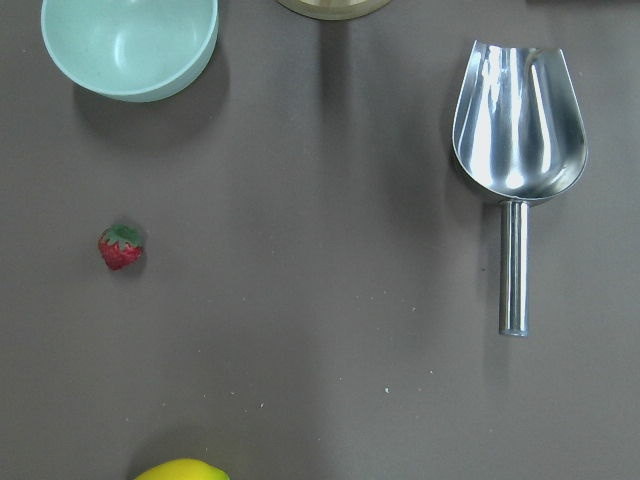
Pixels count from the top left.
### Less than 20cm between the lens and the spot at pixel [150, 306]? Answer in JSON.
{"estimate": false}

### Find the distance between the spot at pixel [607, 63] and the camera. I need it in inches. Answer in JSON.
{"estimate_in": 14.9}

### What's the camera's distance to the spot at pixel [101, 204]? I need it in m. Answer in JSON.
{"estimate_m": 0.385}

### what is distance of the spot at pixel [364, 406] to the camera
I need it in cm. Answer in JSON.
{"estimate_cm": 35.5}

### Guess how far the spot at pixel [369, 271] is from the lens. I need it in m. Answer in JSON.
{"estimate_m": 0.368}

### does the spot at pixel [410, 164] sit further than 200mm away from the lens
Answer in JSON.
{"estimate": true}

